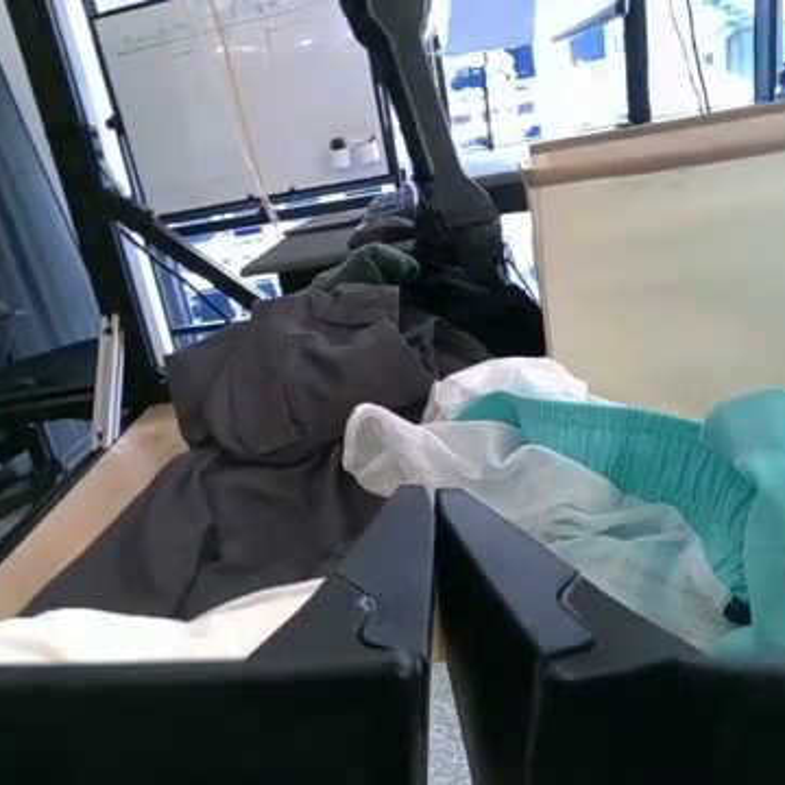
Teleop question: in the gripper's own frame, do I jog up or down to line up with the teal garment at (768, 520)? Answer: Down.
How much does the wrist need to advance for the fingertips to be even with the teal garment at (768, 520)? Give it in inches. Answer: 3.9 in.
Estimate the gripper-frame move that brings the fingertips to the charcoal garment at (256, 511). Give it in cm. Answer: Left by 8.8 cm, down by 17.8 cm, forward by 31.1 cm.
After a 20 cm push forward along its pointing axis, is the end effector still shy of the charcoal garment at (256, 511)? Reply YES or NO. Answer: YES.
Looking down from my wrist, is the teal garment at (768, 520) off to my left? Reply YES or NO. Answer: NO.
